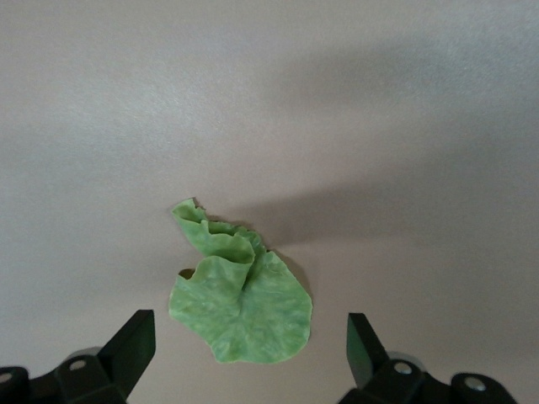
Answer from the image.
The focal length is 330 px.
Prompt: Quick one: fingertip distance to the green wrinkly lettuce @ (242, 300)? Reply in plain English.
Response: Around 9.0 cm, I'd say.

